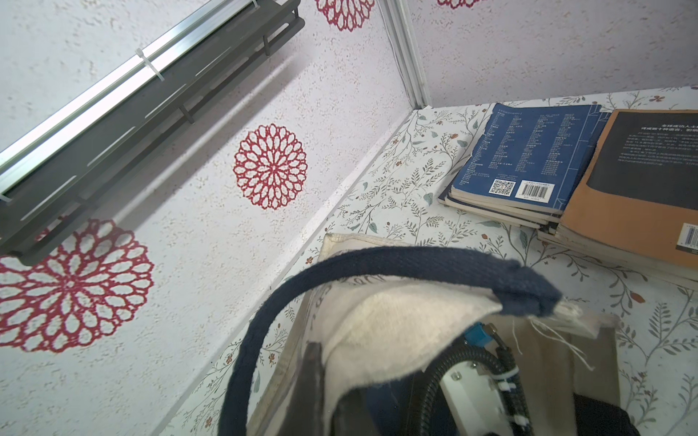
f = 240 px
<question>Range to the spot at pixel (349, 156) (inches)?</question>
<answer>24.6 in</answer>
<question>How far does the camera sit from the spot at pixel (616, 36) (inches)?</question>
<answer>16.2 in</answer>
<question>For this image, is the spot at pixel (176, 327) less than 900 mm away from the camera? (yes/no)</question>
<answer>yes</answer>
